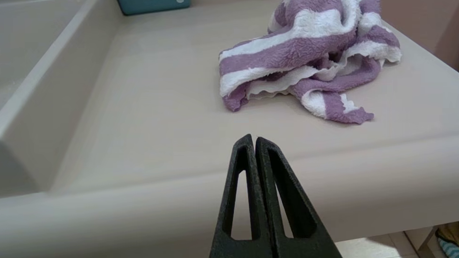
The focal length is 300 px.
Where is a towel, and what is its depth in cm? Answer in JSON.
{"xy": [308, 49], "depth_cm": 25.8}
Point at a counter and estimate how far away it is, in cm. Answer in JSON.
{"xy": [159, 105], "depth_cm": 28.8}
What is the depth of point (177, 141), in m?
0.25
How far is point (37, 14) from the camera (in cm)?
39.5
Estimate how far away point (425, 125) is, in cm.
24.3
